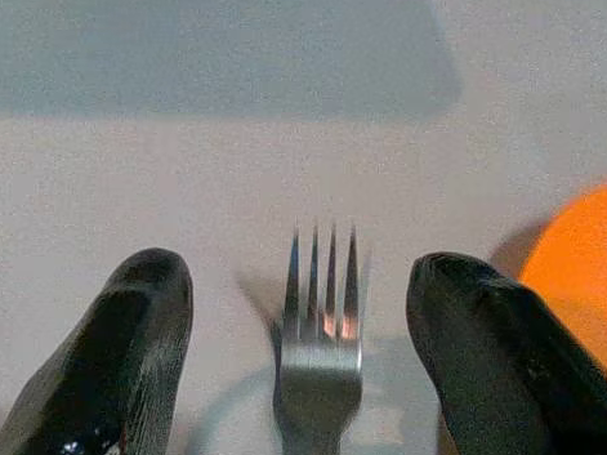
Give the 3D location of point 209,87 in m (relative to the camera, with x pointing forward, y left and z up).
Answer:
(0.255, 0.047, 0.069)

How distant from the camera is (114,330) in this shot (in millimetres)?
71

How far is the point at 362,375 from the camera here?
158 millimetres

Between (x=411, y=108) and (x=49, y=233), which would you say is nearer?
(x=49, y=233)

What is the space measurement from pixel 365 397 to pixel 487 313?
8.4 cm

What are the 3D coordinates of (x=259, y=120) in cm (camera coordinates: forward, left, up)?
(23.9, 2.0, 4.9)

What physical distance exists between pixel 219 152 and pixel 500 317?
165 millimetres

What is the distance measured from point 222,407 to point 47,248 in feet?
0.296

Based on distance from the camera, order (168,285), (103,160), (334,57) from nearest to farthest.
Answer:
(168,285)
(103,160)
(334,57)

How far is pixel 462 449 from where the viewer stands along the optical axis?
0.088 metres

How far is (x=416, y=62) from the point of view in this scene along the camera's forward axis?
27.8 centimetres

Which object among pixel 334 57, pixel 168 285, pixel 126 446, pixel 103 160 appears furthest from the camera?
pixel 334 57

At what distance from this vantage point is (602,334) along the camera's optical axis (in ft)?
0.548

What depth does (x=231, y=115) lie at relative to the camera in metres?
0.241

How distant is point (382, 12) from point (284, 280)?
204 mm

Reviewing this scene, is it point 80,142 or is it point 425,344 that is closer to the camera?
point 425,344

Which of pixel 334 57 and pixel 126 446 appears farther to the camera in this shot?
pixel 334 57

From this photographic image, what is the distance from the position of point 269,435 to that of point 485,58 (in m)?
0.227

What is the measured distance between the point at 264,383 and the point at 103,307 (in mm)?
88

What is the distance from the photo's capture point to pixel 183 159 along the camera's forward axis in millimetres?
219

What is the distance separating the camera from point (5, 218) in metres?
0.192

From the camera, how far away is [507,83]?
0.882 ft

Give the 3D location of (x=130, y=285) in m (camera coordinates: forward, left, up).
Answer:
(0.081, 0.027, -0.009)
